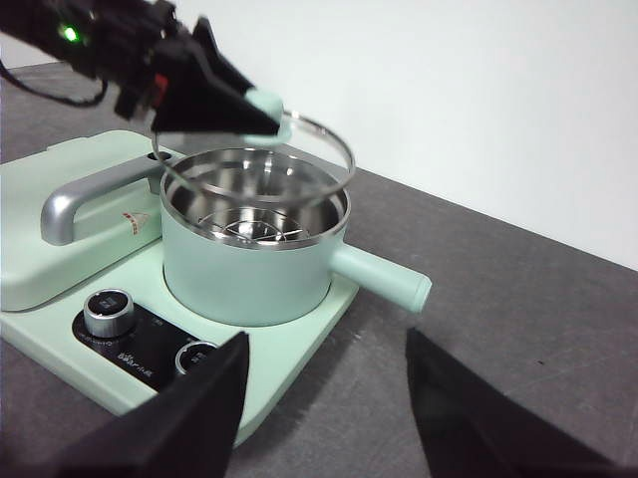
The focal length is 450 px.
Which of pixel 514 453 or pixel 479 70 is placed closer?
pixel 514 453

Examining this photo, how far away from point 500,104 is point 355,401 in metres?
0.490

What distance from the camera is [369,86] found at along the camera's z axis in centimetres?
73.0

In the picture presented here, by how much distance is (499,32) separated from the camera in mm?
621

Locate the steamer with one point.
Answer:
(249, 233)

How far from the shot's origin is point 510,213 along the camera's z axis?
2.353ft

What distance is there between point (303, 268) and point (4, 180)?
11.58 inches

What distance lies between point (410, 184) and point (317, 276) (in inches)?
17.72

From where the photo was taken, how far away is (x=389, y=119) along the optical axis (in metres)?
0.739

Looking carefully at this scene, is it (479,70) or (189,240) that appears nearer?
(189,240)

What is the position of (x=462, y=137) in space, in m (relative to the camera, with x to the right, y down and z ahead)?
(0.211, -0.156, 0.703)

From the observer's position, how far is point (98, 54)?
0.916 feet

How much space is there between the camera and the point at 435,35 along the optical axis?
658mm

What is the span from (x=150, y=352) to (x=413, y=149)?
54.8cm

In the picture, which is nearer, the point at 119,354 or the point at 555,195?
the point at 119,354

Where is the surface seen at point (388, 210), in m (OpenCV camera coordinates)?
(0.093, -0.041, 0.677)

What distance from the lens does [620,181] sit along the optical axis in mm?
633

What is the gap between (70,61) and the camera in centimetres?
28.3
